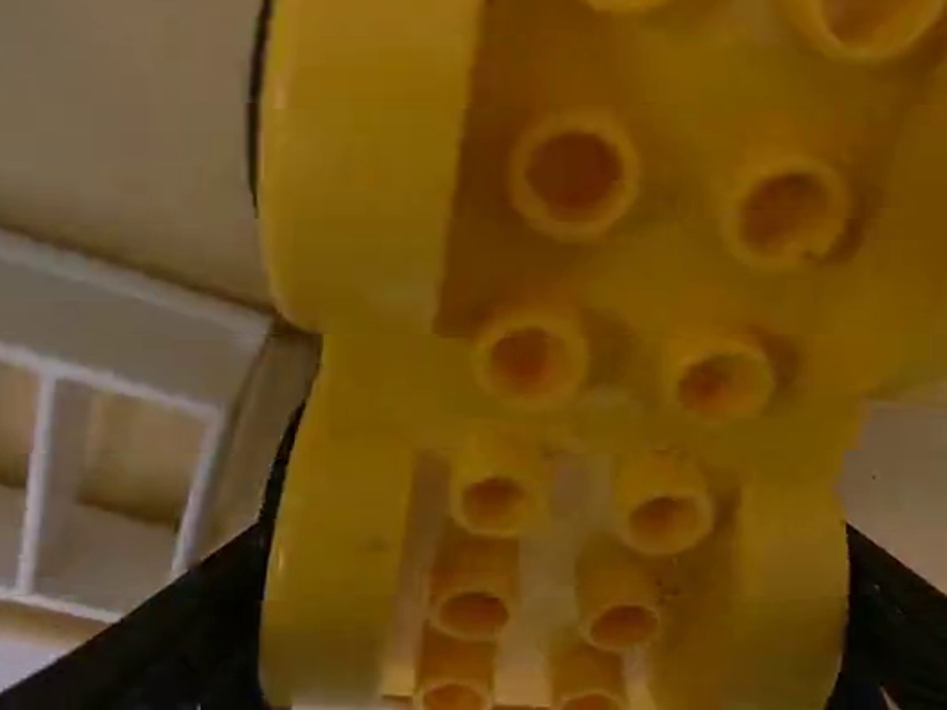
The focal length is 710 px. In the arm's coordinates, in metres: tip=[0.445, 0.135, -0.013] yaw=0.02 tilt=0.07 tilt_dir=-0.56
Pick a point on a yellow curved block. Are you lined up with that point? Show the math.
Yellow curved block: at (673, 150)
Going straight down, the gripper lands at: (545, 539)
Error right in the picture ≈ 0.008 m
Error up in the picture ≈ 0.059 m
Picture right, in the arm's axes = (cos(yaw), sin(yaw)) = (cos(0.02), sin(0.02)) = (1.000, 0.020)
Picture up, in the arm's axes = (-sin(yaw), cos(yaw)) = (-0.020, 1.000)
Move = error right · picture right + error up · picture up = 0.008 · (1.000, 0.020) + 0.059 · (-0.020, 1.000) = (0.007, 0.059) m
Goal = tip + move = (0.445, 0.135) + (0.007, 0.059) = (0.452, 0.194) m
Length of the move = √(0.007² + 0.059²) = 0.059 m
Lined up (within 0.02 m)? 0.059 ≥ 0.02, so no
